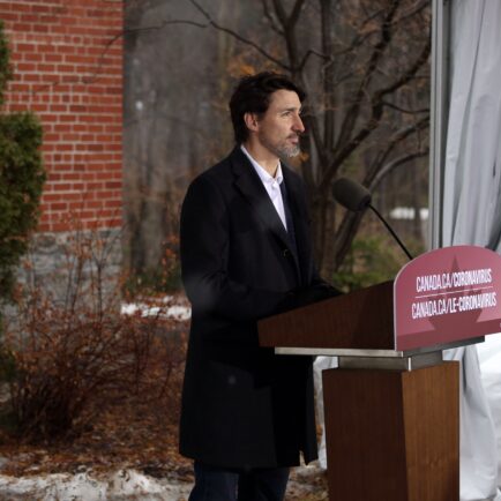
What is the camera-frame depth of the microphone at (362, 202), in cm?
695.9
